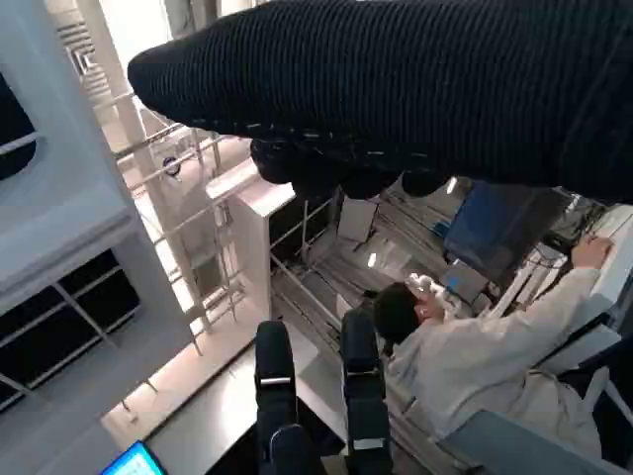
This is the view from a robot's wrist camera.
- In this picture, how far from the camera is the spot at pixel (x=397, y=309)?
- Maybe 1.44 m.
